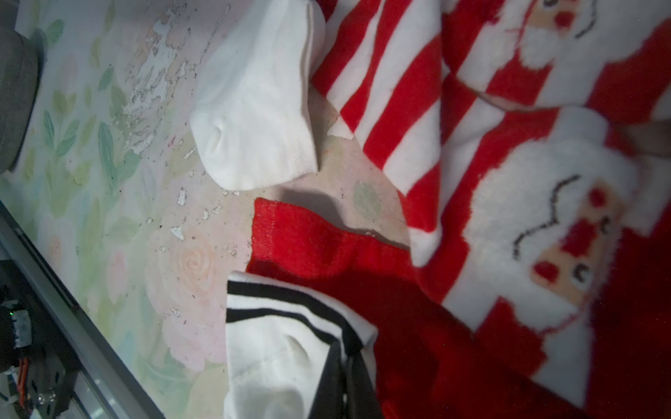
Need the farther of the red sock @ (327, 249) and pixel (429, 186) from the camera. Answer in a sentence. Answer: My answer is the red sock @ (327, 249).
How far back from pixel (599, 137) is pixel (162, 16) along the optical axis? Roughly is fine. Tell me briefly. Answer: Something like 11 centimetres.
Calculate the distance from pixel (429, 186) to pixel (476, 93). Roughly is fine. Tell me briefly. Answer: ~5 centimetres
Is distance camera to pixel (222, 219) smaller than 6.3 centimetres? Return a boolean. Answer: false
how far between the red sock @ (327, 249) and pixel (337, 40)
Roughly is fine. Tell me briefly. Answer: ~10 centimetres
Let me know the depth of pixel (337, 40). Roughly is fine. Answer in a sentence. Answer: I'd say 12 centimetres.
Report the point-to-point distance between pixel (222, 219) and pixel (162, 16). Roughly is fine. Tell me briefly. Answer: Approximately 17 centimetres.
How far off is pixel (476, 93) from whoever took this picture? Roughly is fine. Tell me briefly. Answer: Somewhere near 10 centimetres.
